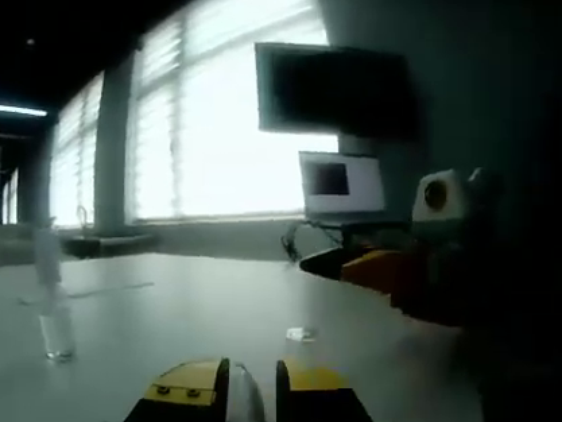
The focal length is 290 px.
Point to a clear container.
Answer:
(57, 332)

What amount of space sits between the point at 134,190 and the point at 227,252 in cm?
110.5

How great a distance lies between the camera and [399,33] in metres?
1.082

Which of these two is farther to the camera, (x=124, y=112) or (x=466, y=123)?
(x=124, y=112)

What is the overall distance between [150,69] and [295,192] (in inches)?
71.17

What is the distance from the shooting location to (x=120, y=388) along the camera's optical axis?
0.156 meters

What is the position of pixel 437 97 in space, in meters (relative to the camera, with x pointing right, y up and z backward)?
(0.663, 0.476, -0.999)

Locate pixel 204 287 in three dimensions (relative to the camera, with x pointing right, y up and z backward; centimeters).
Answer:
(-15.0, -15.1, -53.6)

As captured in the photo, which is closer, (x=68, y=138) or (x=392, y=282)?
(x=392, y=282)

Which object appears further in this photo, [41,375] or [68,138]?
[68,138]

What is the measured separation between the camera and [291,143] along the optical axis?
144.3 cm

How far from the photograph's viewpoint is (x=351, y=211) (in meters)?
1.006

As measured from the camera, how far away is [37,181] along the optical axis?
3351 mm

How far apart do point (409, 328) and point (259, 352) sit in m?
0.176

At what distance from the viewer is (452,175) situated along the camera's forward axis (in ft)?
0.744

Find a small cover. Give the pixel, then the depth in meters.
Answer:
(301, 333), 0.295 meters

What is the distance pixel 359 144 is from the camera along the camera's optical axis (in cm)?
116.1

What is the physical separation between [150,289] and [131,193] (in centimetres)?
188.3

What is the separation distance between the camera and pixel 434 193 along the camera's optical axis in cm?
24.3
